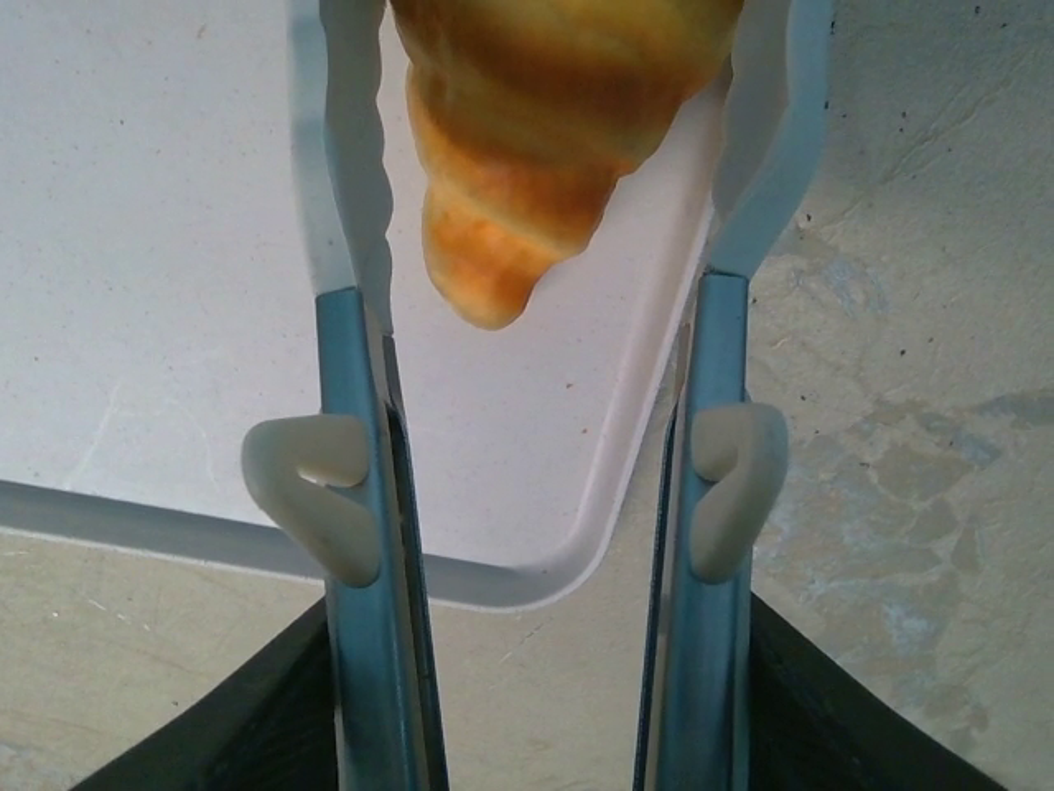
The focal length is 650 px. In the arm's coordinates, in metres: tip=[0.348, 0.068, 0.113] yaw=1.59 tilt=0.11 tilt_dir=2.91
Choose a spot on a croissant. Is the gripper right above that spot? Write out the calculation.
Croissant: pixel (527, 183)
Going straight down, the gripper lands at: (528, 374)
Gap right in the image ≈ 0.001 m
Gap up in the image ≈ 0.057 m
Image right, in the arm's axes = (cos(yaw), sin(yaw)) = (cos(1.59), sin(1.59)) = (-0.019, 1.000)
Image up, in the arm's axes = (-sin(yaw), cos(yaw)) = (-1.000, -0.019)
Move = gap right × image right + gap up × image up = 0.001 × (-0.019, 1.000) + 0.057 × (-1.000, -0.019) = (-0.057, 0.000) m
New position = tip + move = (0.348, 0.068) + (-0.057, 0.000) = (0.291, 0.068) m
Distance to move = √((-0.057)² + 0.000²) = 0.057 m
Lined up (within 0.02 m)? 0.057 ≥ 0.02, so no
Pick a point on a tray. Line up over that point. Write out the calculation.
Tray: pixel (167, 248)
Going straight down, the gripper lands at: (528, 374)
Gap right in the image ≈ -0.098 m
Gap up in the image ≈ 0.040 m
Image right, in the arm's axes = (cos(yaw), sin(yaw)) = (cos(1.59), sin(1.59)) = (-0.019, 1.000)
Image up, in the arm's axes = (-sin(yaw), cos(yaw)) = (-1.000, -0.019)
Move = gap right × image right + gap up × image up = -0.098 × (-0.019, 1.000) + 0.040 × (-1.000, -0.019) = (-0.038, -0.099) m
New position = tip + move = (0.348, 0.068) + (-0.038, -0.099) = (0.310, -0.031) m
Distance to move = √((-0.038)² + (-0.099)²) = 0.106 m
Lined up before moving (within 0.02 m)? 0.106 ≥ 0.02, so no
